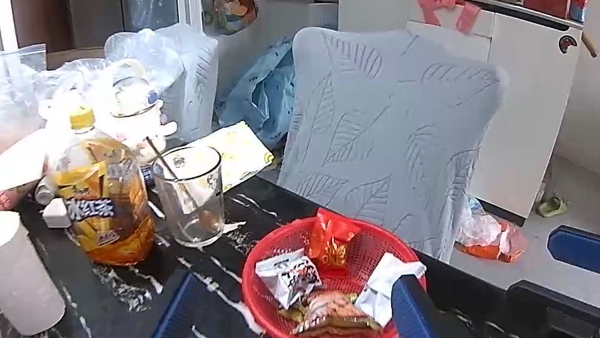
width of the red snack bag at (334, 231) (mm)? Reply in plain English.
42 millimetres or so.
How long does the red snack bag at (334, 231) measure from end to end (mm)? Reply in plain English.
I'd guess 61 millimetres.
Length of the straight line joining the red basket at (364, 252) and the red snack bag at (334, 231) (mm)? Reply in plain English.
Around 46 millimetres.
